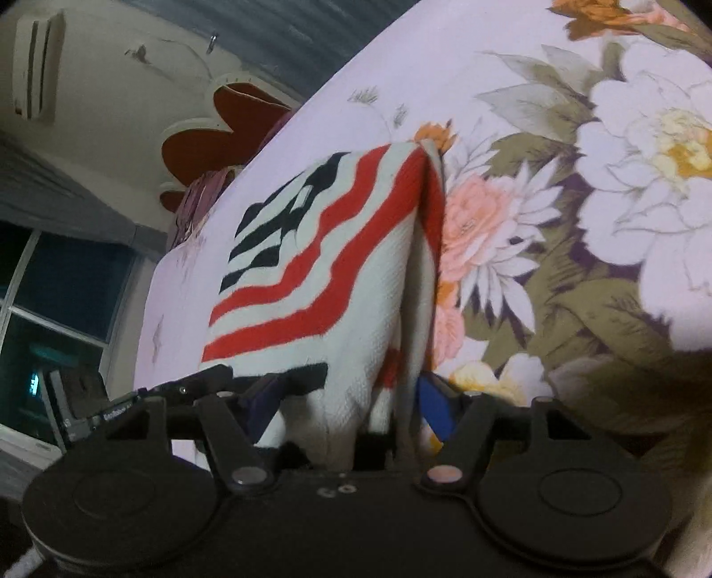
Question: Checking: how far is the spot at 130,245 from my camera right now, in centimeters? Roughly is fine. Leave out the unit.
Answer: 198

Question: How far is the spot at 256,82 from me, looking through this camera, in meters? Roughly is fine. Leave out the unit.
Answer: 1.28

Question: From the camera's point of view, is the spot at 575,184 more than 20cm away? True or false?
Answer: False.

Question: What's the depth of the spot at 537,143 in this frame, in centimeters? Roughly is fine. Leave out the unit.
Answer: 13

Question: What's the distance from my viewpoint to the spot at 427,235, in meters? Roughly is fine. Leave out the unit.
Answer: 0.17

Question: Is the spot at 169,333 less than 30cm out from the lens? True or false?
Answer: False.

